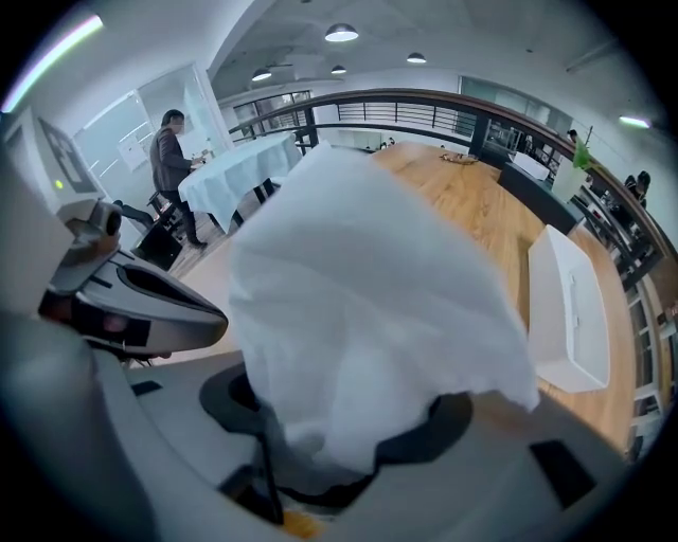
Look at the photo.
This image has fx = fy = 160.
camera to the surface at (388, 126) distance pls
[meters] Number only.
0.774
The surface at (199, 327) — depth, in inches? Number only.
3.5
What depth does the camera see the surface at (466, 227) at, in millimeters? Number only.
220
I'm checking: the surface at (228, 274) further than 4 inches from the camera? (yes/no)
yes
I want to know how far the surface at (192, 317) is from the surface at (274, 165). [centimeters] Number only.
117.5
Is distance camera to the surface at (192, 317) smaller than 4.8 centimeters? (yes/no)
no
